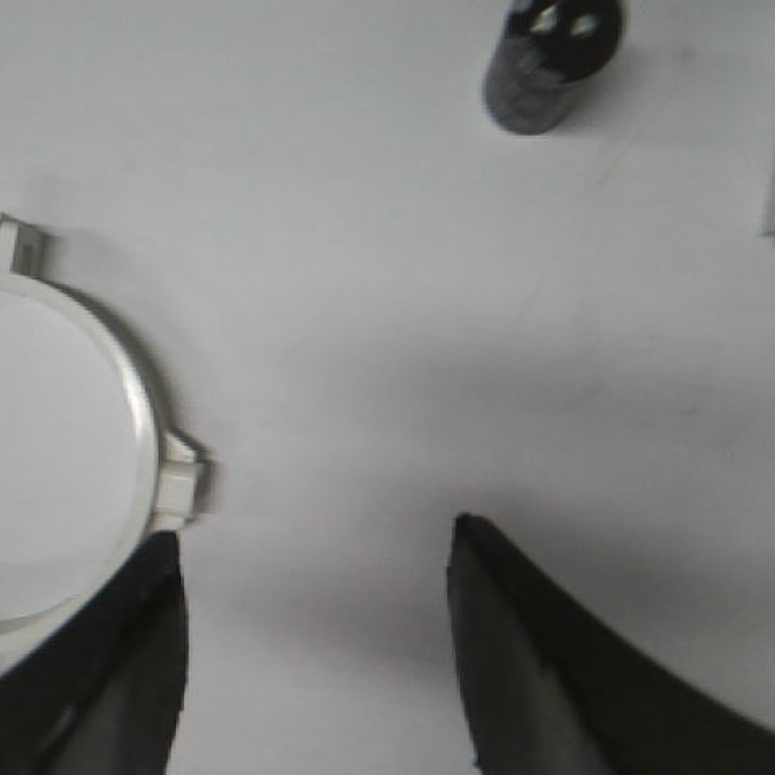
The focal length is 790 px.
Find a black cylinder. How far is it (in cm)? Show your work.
Position in the image: (554, 41)
Endpoints: (500, 41), (592, 75)
Size in pixels = √((592 − 500)² + (75 − 41)²) = 98 px
Physical size ≈ 2.6 cm
Depth = focal length × physical size ÷ size in pixels = 790 × 2.6 ÷ 98 = 21.0 cm
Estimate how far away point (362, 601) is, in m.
0.26
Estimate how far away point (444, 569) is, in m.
0.26
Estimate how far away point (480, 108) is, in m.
0.26
